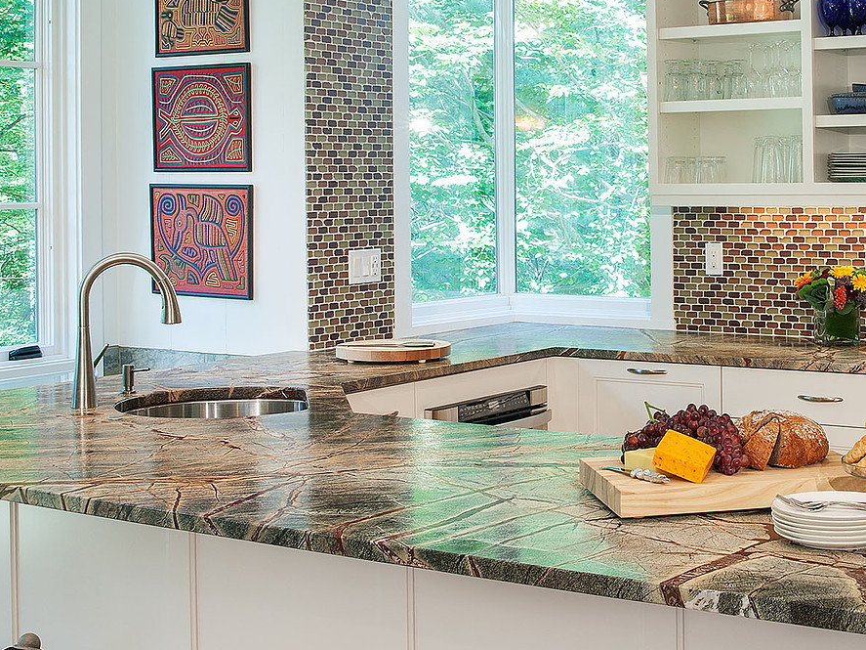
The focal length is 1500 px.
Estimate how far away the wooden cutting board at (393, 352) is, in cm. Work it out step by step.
Edges: (334, 352), (450, 348)
True size ≈ 37.9 cm
Size in the image = √((450 − 334)² + (352 − 348)²) = 116 px
Depth = focal length × true size / size in the image = 1500 × 37.9 / 116 = 490.1 cm
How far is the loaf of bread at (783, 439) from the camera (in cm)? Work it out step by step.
Edges: (743, 443), (827, 439)
True size ≈ 15.8 cm
Size in the image = √((827 − 743)² + (443 − 439)²) = 84 px
Depth = focal length × true size / size in the image = 1500 × 15.8 / 84 = 282.1 cm
